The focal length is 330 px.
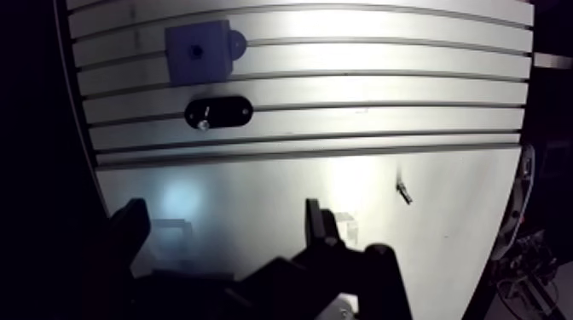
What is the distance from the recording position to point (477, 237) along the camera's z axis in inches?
23.52

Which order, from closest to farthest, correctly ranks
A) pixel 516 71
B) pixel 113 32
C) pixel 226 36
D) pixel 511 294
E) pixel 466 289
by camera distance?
pixel 226 36, pixel 113 32, pixel 516 71, pixel 466 289, pixel 511 294

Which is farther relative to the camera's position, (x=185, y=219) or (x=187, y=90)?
(x=185, y=219)

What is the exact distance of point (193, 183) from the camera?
0.529 meters

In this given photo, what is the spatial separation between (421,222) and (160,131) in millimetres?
491

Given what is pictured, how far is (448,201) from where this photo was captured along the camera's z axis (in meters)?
0.553

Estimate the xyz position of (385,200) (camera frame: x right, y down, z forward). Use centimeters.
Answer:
(17.9, 5.5, 54.9)

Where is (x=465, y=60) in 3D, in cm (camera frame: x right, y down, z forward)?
(29.9, -17.7, 45.3)

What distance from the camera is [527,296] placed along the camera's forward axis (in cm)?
166.7

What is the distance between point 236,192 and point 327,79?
0.234 m

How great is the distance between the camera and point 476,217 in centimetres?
57.3

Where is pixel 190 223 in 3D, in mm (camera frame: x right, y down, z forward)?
(-165, 98, 563)

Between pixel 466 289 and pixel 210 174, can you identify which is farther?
pixel 466 289

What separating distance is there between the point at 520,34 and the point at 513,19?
3.2 centimetres

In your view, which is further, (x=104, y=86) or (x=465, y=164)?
(x=465, y=164)

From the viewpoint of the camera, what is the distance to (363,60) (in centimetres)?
45.7

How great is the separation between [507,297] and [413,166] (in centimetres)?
206.8

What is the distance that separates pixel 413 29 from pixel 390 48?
0.168ft

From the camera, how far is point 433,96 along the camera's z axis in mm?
480

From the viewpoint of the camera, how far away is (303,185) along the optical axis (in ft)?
1.756

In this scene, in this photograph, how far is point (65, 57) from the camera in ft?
1.391

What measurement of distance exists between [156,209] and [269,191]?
0.207 metres

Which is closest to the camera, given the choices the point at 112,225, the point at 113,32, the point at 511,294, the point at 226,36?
the point at 112,225
